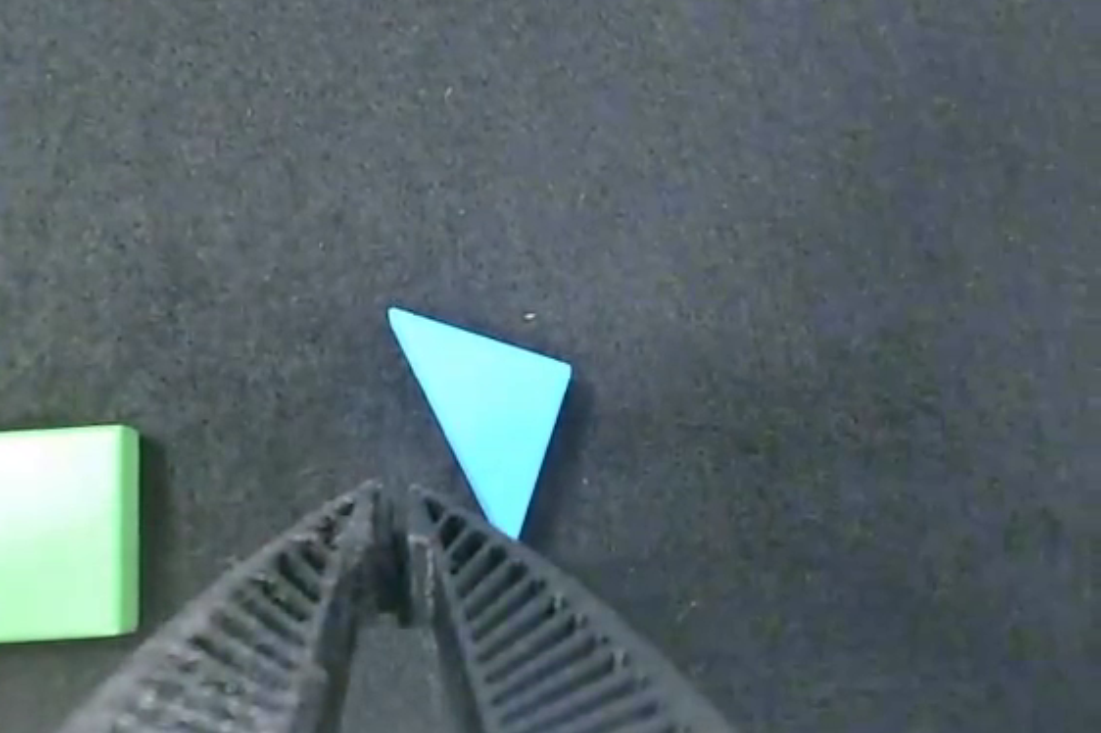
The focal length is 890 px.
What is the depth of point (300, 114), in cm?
17.3
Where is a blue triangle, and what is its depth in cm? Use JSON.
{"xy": [496, 394], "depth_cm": 15.4}
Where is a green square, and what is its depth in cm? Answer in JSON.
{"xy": [30, 516], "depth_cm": 15.3}
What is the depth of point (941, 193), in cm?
16.8
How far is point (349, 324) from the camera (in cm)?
16.6
